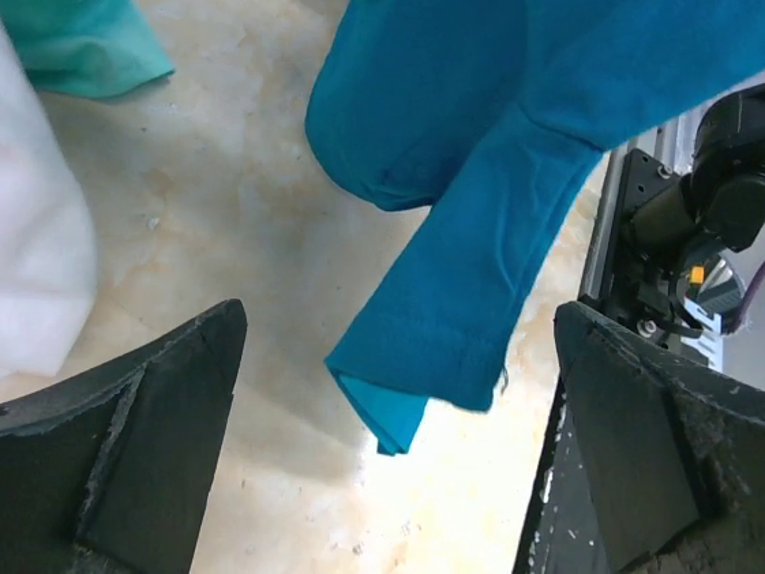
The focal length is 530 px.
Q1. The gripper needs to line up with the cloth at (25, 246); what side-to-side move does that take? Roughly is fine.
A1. left: 128 mm

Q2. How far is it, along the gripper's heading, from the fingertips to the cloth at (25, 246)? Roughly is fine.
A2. 33 mm

